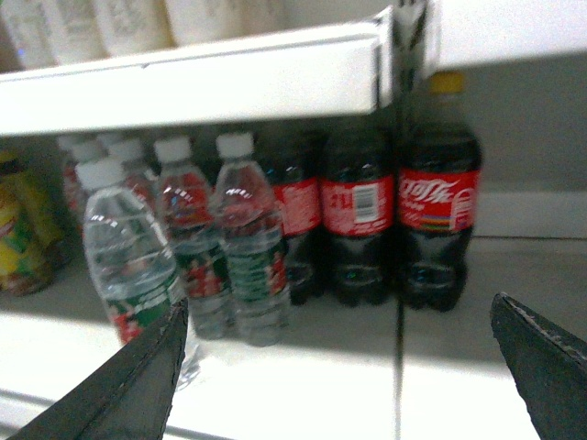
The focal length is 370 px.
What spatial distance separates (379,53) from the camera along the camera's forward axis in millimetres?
154

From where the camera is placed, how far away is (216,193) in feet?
1.141

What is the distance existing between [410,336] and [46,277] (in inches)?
20.78

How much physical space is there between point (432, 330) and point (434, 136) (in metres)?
0.199

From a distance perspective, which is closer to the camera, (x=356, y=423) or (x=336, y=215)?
(x=356, y=423)

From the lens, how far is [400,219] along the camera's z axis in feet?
1.259

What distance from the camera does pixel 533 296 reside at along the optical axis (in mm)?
411

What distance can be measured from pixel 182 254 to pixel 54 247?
353mm

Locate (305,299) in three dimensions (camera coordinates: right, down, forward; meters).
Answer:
(0.006, 0.089, 0.448)

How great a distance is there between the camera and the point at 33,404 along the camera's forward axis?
0.359 meters

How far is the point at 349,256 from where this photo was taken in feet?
1.324

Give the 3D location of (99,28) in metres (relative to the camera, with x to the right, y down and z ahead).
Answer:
(-0.159, -0.157, 0.286)

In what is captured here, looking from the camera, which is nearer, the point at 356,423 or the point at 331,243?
the point at 356,423

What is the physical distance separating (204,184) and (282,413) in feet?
0.736

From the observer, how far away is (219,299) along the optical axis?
1.283ft

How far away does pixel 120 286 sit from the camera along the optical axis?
29.0cm

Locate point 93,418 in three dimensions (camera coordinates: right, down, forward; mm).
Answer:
(-35, 32, 61)

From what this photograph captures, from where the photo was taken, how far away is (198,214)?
0.356 meters

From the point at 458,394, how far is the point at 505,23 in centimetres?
29.1

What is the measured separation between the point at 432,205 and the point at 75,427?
0.337 meters

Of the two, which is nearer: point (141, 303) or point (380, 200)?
point (141, 303)
